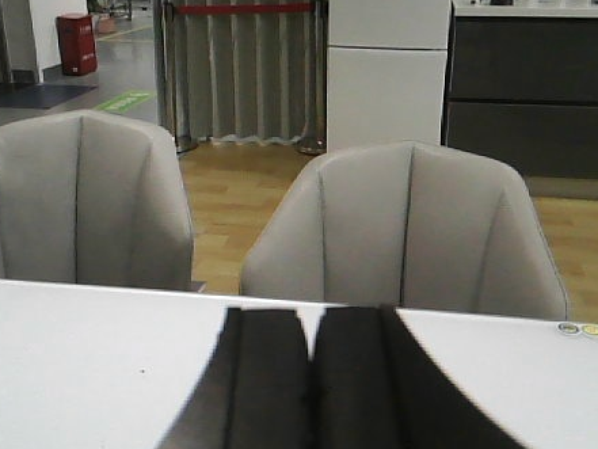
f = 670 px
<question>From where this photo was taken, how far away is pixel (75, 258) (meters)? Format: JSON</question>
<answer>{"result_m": 1.279}</answer>
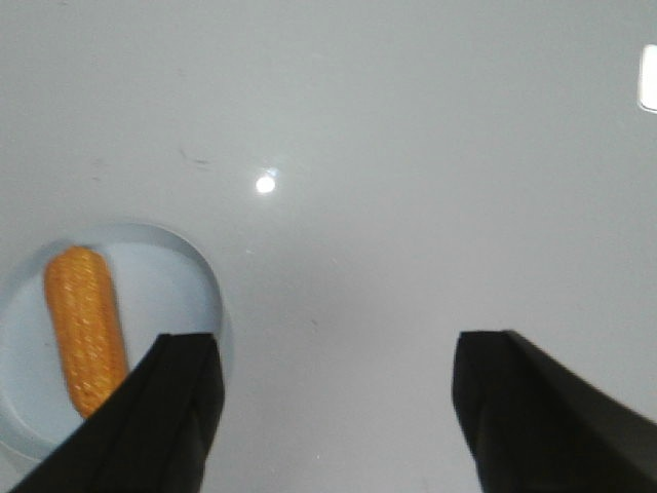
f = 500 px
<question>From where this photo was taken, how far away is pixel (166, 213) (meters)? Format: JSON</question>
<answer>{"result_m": 0.436}</answer>
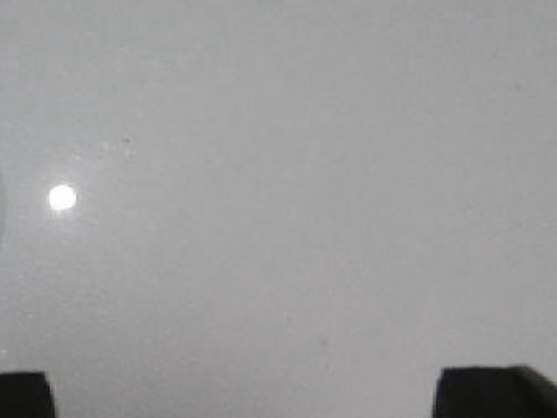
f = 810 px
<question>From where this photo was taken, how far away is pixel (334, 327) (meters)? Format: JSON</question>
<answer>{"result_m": 0.371}</answer>
